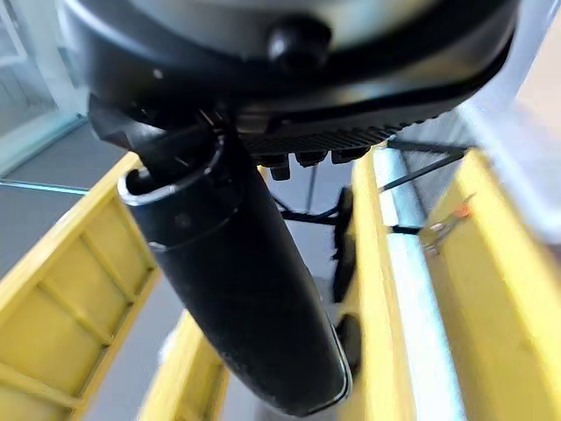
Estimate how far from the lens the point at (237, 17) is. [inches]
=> Relative to the camera, the point at (237, 17) sits at a depth of 2.0 inches.
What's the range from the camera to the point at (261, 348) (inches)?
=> The estimated depth of the point at (261, 348) from the camera is 3.1 inches.
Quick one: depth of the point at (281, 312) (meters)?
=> Along the camera's viewing axis, the point at (281, 312) is 0.077 meters out.
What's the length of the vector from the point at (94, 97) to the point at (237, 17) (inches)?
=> The segment joining the point at (94, 97) and the point at (237, 17) has a length of 1.5 inches.
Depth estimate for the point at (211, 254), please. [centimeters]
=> The point at (211, 254) sits 6.5 centimeters from the camera.
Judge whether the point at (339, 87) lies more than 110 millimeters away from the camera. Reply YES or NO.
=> NO
